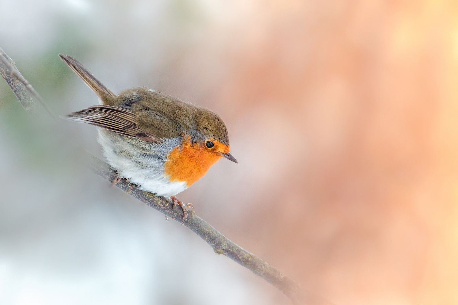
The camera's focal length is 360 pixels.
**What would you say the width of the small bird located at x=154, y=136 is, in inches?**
2.3 in

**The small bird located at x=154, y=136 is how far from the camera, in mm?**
218 mm

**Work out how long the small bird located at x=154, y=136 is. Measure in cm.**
12.5 cm

